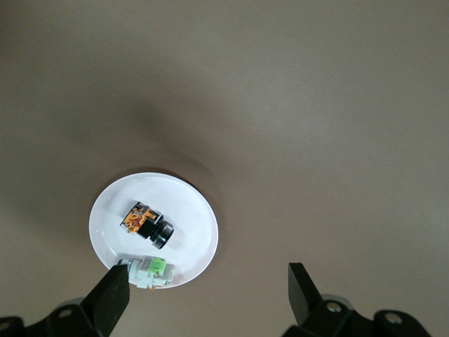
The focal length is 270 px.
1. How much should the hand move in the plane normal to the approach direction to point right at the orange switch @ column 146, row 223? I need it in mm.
It's 95 mm to the left and 37 mm down.
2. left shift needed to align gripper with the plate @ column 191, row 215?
yes
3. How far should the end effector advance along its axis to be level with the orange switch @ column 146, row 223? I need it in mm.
202 mm.
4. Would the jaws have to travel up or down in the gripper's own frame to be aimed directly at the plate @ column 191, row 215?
For pointing at the plate @ column 191, row 215, the required vertical shift in the tool frame is down.
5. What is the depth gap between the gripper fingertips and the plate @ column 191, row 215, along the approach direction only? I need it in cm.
22.9 cm.
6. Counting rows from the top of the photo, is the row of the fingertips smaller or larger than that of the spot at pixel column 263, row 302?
The row number is smaller for the fingertips.
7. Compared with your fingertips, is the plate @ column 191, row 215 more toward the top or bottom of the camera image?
The plate @ column 191, row 215 is closer to the top edge than the fingertips.
